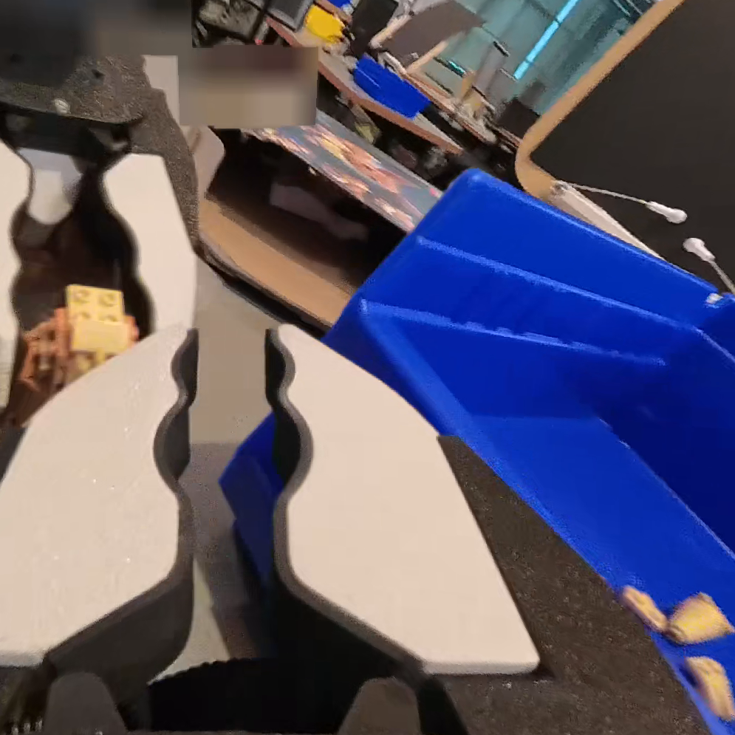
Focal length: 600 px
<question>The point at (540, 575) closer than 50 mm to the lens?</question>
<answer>No</answer>
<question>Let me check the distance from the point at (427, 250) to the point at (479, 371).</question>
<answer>About 97 mm</answer>
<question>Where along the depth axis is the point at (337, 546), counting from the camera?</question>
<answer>About 77 mm</answer>
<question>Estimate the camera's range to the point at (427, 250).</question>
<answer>About 204 mm</answer>
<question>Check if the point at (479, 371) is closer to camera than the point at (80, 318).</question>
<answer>No</answer>
